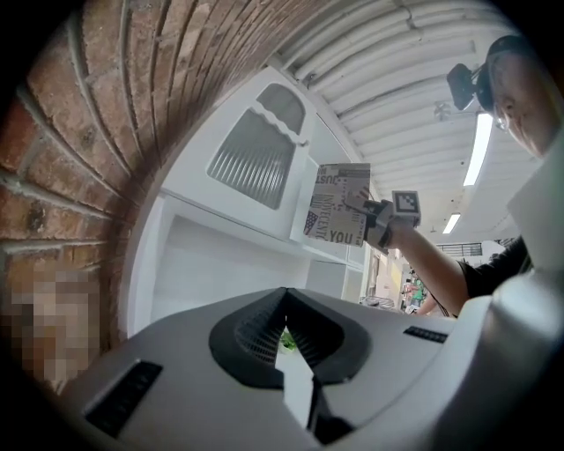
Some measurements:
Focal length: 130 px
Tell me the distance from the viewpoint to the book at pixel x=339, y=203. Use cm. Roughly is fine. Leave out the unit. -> 36
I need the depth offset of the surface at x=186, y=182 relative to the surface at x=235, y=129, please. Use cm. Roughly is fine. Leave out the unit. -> -7
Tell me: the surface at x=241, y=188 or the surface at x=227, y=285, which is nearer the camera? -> surface at x=241, y=188
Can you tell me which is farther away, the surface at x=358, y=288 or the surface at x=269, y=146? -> surface at x=358, y=288
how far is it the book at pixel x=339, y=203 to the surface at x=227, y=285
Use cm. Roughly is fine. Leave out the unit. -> 52
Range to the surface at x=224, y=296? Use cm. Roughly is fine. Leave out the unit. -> 49
